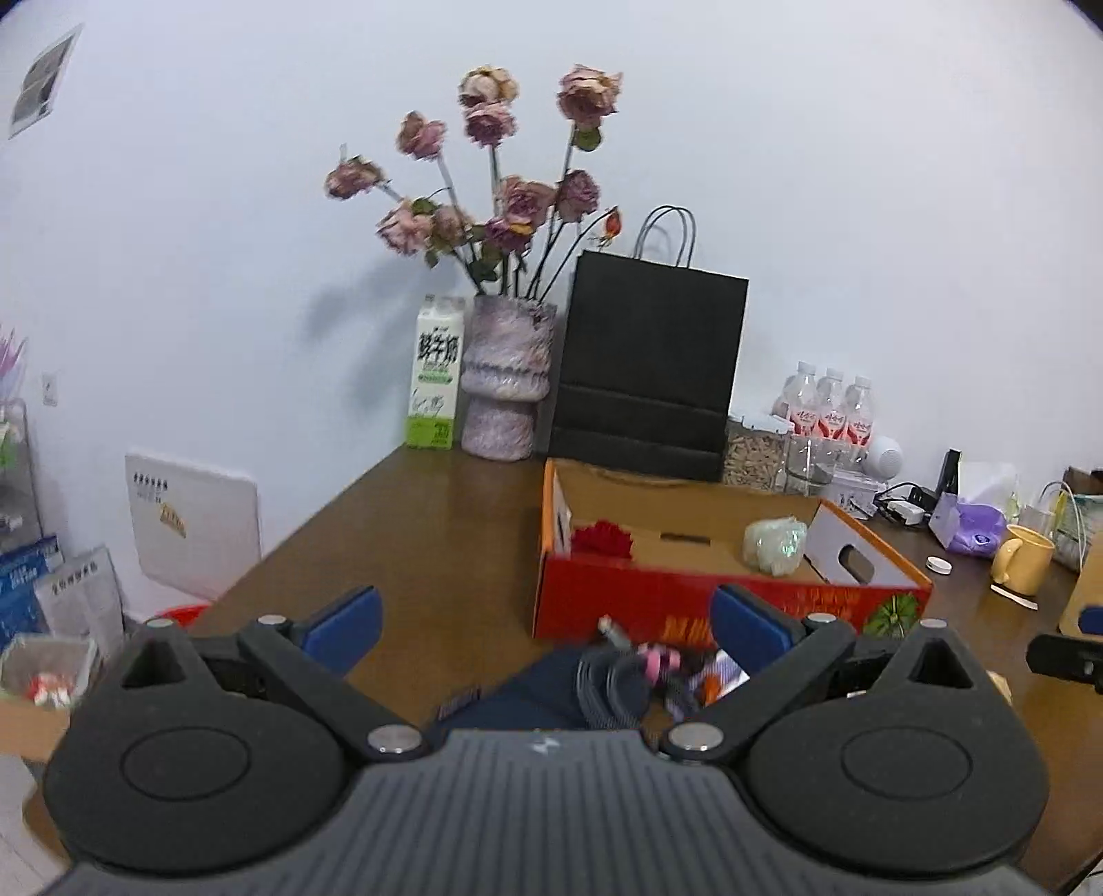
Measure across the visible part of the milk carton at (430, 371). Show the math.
Real size: about 7.1 cm
Edges: (413, 370), (459, 375)
Size in pixels = sqrt((459 - 413)^2 + (375 - 370)^2) = 46 px
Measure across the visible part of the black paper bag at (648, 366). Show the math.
Real size: about 25.4 cm
Edges: (562, 354), (733, 379)
Size in pixels = sqrt((733 - 562)^2 + (379 - 354)^2) = 173 px
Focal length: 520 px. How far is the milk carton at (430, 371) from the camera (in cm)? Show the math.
Depth = focal length * real size / size in pixels = 520 * 7.1 / 46 = 80.3 cm
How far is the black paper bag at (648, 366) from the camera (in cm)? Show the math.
Depth = focal length * real size / size in pixels = 520 * 25.4 / 173 = 76.3 cm
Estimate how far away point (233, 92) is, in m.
0.722
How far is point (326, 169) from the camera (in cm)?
77.2
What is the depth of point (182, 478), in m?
0.937
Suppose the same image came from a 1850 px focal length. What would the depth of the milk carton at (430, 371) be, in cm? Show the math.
Depth = focal length * real size / size in pixels = 1850 * 7.1 / 46 = 285.5 cm
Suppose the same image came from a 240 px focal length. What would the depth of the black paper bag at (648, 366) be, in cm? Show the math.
Depth = focal length * real size / size in pixels = 240 * 25.4 / 173 = 35.2 cm
